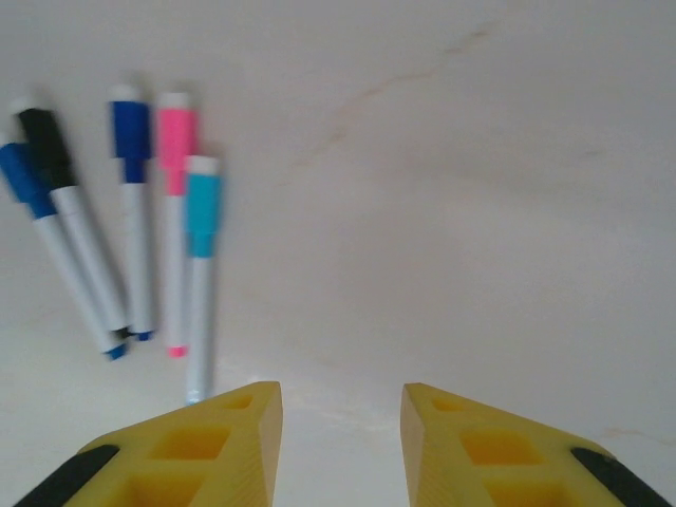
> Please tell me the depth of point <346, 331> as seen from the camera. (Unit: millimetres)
179 mm
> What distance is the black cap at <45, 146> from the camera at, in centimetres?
17.7 cm
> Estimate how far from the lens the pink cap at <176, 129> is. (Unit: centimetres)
16.7 cm
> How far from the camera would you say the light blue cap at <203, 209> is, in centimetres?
17.1 cm
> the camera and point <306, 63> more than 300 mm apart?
No
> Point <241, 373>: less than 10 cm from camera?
No
